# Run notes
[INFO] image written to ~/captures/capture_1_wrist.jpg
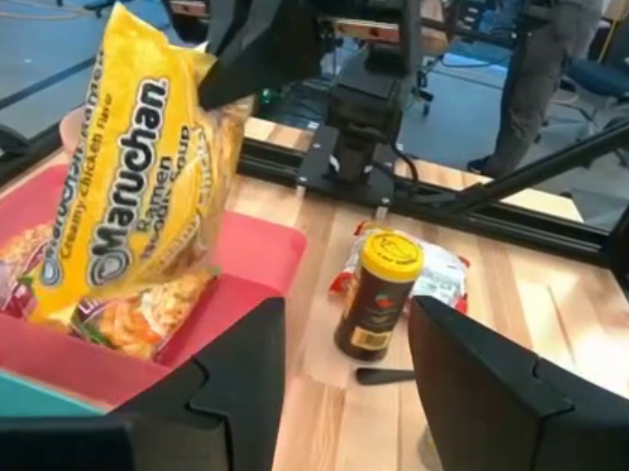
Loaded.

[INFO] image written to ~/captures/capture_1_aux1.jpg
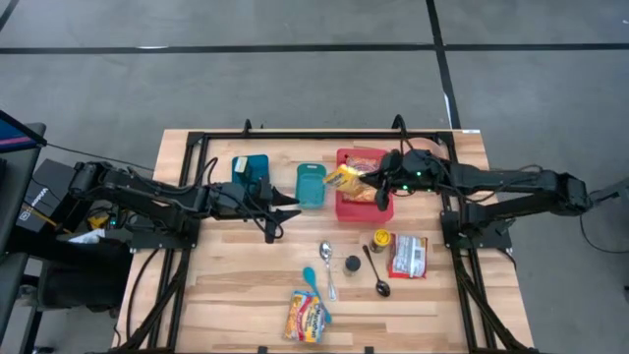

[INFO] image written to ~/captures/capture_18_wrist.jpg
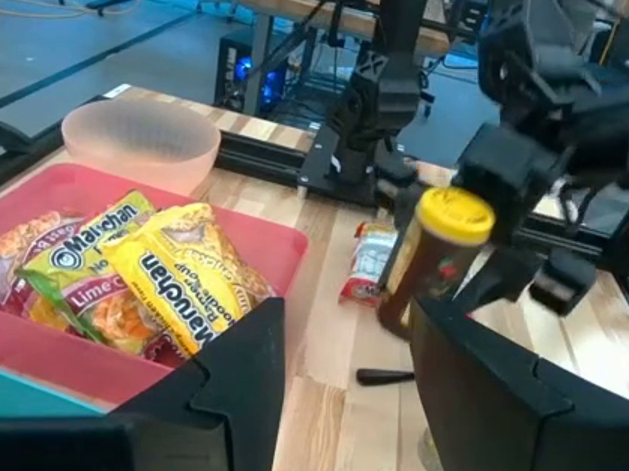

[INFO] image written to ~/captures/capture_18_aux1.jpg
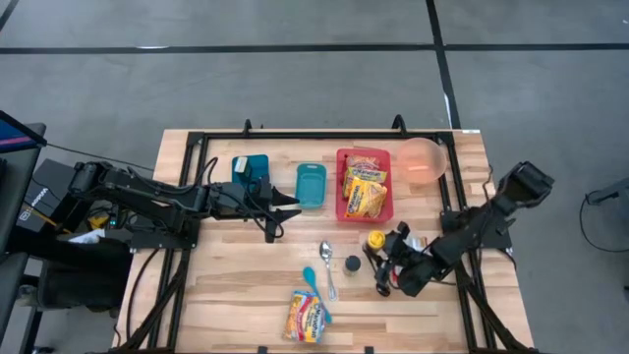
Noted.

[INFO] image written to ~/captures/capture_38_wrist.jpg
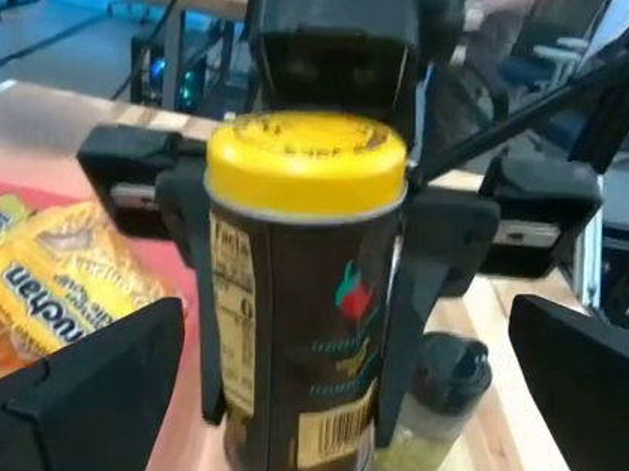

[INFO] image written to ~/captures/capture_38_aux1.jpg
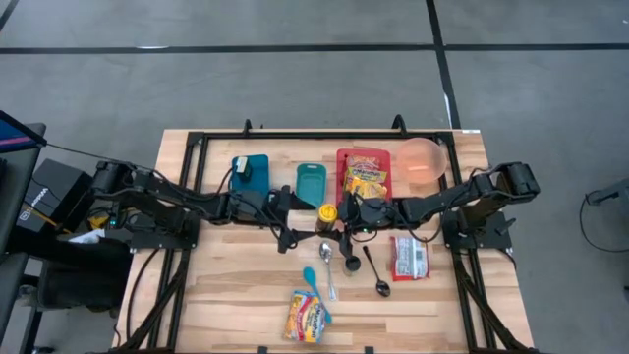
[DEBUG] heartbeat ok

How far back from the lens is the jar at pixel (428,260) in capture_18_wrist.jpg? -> 31.6 centimetres
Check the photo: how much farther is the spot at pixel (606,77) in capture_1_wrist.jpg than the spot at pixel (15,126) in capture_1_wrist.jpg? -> 59.9 centimetres
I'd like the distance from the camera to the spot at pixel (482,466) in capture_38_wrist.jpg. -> 33.4 centimetres
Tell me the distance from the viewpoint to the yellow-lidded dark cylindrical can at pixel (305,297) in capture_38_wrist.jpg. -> 11.5 centimetres
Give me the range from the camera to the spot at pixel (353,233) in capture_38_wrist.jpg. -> 10.9 centimetres
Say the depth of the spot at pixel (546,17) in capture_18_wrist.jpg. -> 38.4 centimetres
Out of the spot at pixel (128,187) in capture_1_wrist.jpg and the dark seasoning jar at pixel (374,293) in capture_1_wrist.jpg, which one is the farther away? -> the dark seasoning jar at pixel (374,293) in capture_1_wrist.jpg
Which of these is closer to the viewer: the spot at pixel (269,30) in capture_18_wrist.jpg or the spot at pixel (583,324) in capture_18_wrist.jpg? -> the spot at pixel (583,324) in capture_18_wrist.jpg
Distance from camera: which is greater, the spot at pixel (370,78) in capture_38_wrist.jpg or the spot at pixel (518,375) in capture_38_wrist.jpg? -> the spot at pixel (518,375) in capture_38_wrist.jpg
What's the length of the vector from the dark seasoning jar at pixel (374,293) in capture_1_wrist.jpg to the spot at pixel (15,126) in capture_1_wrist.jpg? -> 246.0 centimetres
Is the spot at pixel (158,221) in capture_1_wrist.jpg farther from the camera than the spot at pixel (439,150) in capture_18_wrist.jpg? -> no
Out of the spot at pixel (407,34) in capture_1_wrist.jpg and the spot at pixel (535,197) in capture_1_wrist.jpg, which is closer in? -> the spot at pixel (407,34) in capture_1_wrist.jpg
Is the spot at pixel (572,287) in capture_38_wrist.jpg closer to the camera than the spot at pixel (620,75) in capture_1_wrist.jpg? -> yes
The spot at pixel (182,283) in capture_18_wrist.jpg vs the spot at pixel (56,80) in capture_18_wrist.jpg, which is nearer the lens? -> the spot at pixel (182,283) in capture_18_wrist.jpg
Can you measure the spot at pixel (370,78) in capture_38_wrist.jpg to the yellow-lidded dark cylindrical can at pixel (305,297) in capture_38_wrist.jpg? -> 7.6 centimetres
